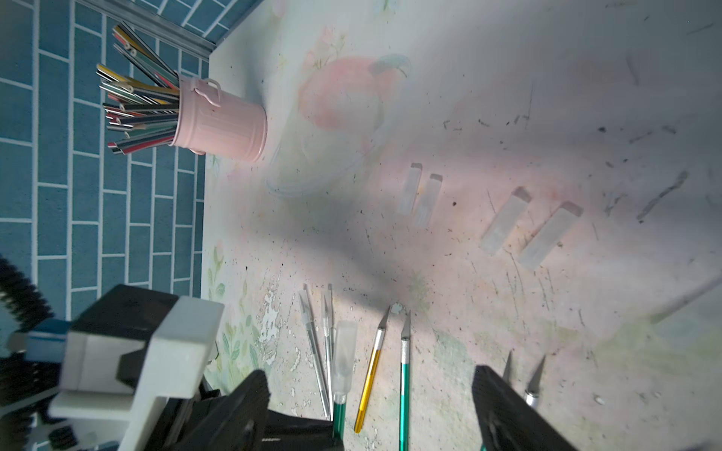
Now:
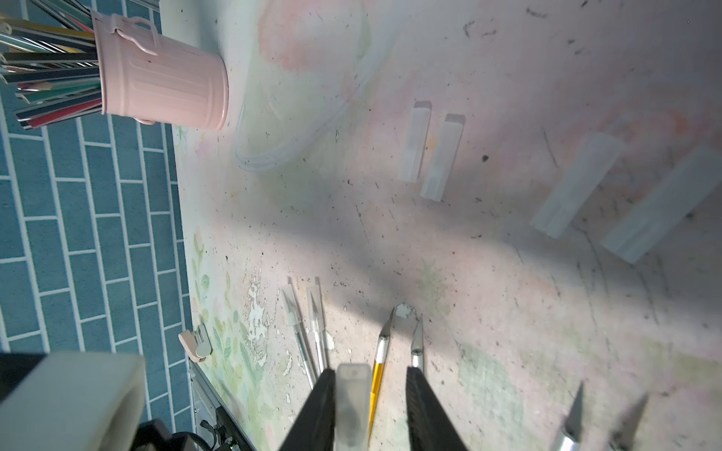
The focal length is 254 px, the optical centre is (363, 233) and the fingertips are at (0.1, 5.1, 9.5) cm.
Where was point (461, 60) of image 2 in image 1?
[441, 142]
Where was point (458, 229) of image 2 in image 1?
[436, 249]
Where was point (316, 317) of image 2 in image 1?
[327, 316]
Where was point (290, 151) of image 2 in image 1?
[316, 185]
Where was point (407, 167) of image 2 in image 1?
[404, 205]
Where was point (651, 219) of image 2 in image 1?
[542, 246]
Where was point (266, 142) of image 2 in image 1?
[296, 176]
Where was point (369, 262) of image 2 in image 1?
[373, 272]
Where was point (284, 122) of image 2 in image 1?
[313, 164]
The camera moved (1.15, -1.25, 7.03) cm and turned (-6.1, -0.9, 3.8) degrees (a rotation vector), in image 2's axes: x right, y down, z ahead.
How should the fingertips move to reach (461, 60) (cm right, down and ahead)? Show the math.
Match in image 1: (441, 142)
Lens distortion: small
Corrected for the turn = (441, 142) rotated by (6.1, 0.9, -3.8) degrees = (442, 104)
Parallax in y = 104 - 60 = 44 px
Pixels from centre = 104 - 233 = -129 px
Depth = (focal length * move down - pixels from centre * move ahead) / parallax = (254 * (-1.25) - (-129) * 7.03) / 44 = (-317.5 - (-906.87)) / 44 = 589.37 / 44 = 13.4 cm
Right of the camera: about 5.2 cm
Down from the camera: about -8.5 cm
From the fingertips = (right, down, depth) - fingertips = (5.2, -8.5, 13.4) - (0.1, 5.1, 9.5) = (5.1, -13.6, 3.9) cm
If I closed now, would that point be between the fingertips? no
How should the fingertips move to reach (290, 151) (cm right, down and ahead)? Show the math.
Match in image 1: (316, 185)
Lens distortion: small
Corrected for the turn = (316, 185) rotated by (6.1, 0.9, -3.8) degrees = (315, 160)
Parallax in x = 315 - 290 = 25 px
Pixels from centre = 315 - 363 = -48 px
Depth = (focal length * move right - pixels from centre * move ahead) / parallax = (254 * 1.15 - (-48) * 7.03) / 25 = (292.1 - (-337.44)) / 25 = 629.54 / 25 = 25.2 cm
Right of the camera: about -7.2 cm
Down from the camera: about -7.6 cm
From the fingertips = (right, down, depth) - fingertips = (-7.2, -7.6, 25.2) - (0.1, 5.1, 9.5) = (-7.3, -12.7, 15.7) cm
If I closed now, would that point be between the fingertips? no
